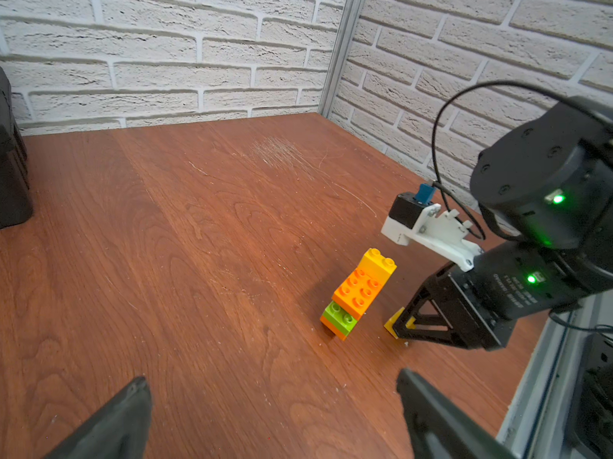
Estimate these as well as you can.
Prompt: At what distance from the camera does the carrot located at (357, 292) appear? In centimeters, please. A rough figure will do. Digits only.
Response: 26

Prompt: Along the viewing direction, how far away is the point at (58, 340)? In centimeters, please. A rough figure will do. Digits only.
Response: 21

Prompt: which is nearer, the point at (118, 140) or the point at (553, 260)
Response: point at (553, 260)

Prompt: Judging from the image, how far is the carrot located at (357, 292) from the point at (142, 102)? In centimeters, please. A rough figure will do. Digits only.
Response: 56

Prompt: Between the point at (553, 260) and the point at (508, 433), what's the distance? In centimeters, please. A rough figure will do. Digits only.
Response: 19

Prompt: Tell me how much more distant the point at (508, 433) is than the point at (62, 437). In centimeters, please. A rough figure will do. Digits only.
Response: 11

